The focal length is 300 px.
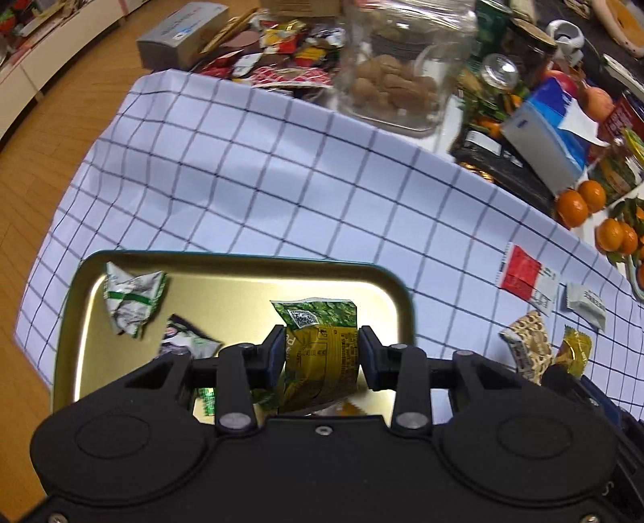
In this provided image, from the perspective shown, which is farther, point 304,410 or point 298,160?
point 298,160

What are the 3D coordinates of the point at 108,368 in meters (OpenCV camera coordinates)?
(-0.197, 0.097, 0.208)

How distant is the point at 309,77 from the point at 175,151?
0.16 m

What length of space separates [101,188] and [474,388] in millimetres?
387

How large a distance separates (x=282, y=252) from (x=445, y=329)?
6.10 inches

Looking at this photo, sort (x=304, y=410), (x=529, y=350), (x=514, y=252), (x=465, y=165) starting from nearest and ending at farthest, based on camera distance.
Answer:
1. (x=304, y=410)
2. (x=529, y=350)
3. (x=514, y=252)
4. (x=465, y=165)

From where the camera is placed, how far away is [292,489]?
1.65 inches

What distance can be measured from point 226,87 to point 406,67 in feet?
0.57

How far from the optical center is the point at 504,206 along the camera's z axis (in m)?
0.24

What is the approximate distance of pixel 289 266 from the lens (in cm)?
23.4

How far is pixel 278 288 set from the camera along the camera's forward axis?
24.3 centimetres

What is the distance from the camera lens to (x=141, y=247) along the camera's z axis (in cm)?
25.6

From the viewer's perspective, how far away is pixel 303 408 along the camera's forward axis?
0.445 ft

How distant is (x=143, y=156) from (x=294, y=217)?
0.568 ft

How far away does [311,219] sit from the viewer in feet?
0.87

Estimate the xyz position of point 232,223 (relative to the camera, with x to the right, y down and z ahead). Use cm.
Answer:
(-8.5, -3.6, 26.5)

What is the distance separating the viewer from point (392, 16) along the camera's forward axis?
0.18 m

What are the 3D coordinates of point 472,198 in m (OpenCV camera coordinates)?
(0.135, -0.059, 0.247)

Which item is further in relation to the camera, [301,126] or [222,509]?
[301,126]

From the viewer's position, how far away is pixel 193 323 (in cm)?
23.0

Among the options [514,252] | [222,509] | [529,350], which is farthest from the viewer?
[514,252]

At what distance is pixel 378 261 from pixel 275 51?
291 mm

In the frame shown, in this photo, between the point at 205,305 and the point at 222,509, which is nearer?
the point at 222,509
